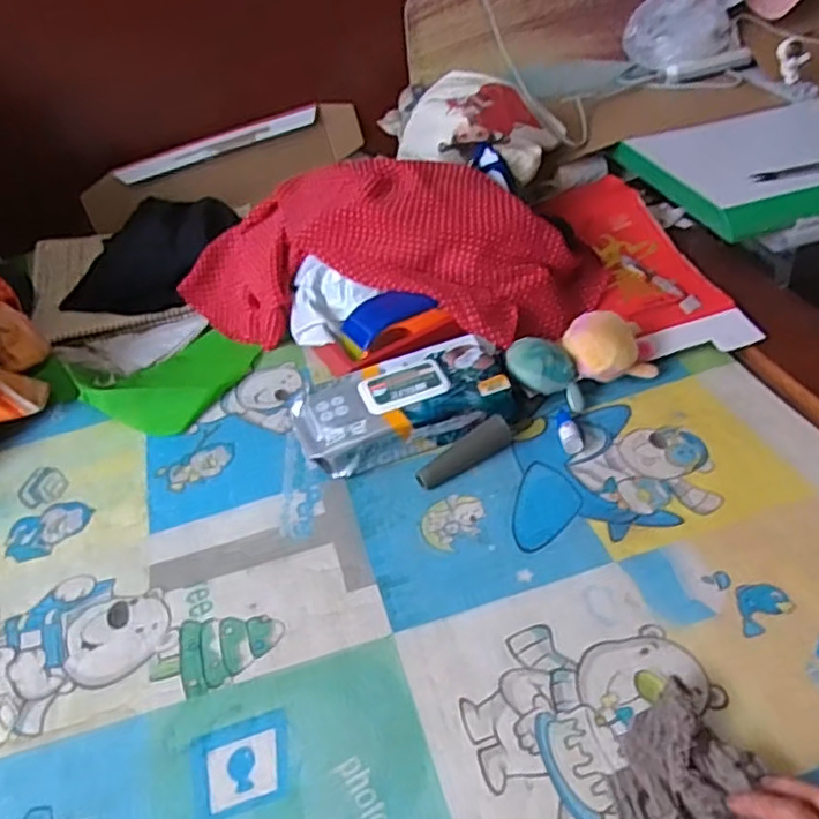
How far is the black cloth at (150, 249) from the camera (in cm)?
112.3
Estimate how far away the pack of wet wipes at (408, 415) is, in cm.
83.1
